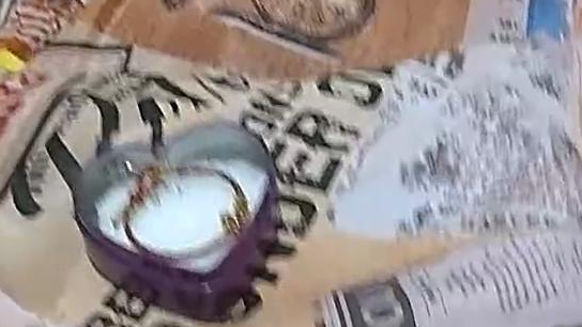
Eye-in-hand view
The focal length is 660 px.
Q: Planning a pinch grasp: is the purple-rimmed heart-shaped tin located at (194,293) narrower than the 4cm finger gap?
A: nope
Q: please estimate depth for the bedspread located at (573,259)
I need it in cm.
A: 26.5
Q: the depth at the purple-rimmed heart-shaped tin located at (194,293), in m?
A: 0.296
